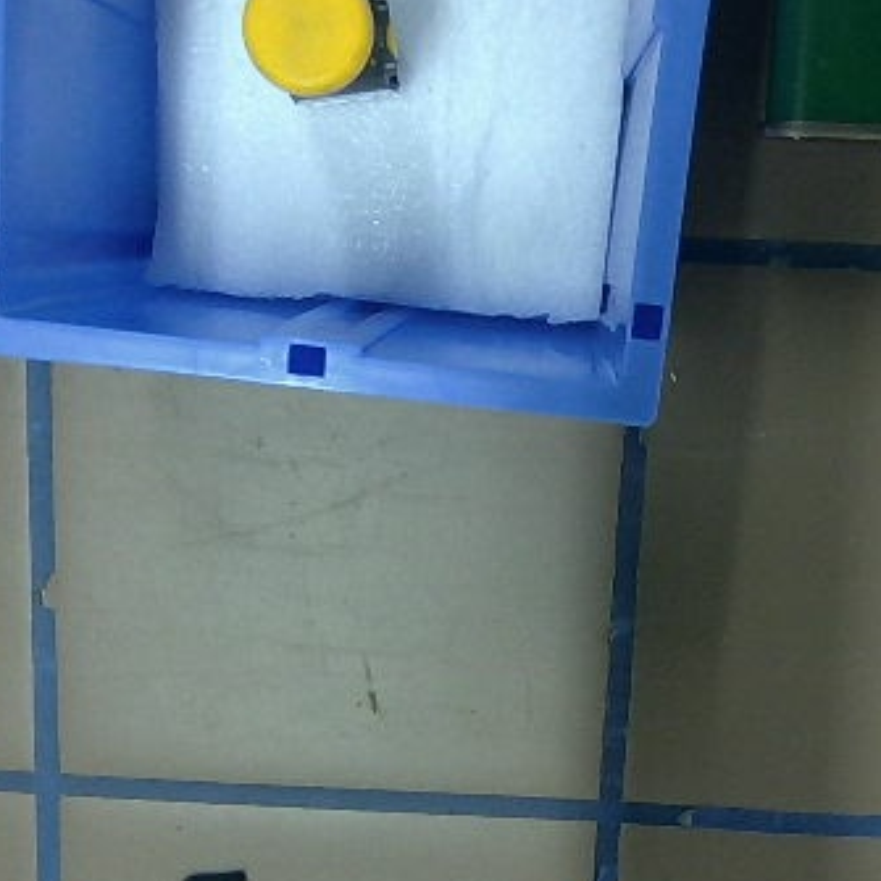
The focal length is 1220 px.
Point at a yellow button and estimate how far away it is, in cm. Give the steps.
Location: (306, 11)
Edge pixels: (243, 28), (372, 28)
Span in the image = 372 - 243 = 129 px
Real span ≈ 3.8 cm
Depth = focal length × real span / span in the image = 1220 × 3.8 / 129 = 35.9 cm
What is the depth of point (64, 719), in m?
0.516
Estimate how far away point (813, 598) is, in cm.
50.2
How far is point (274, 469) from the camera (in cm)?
49.5
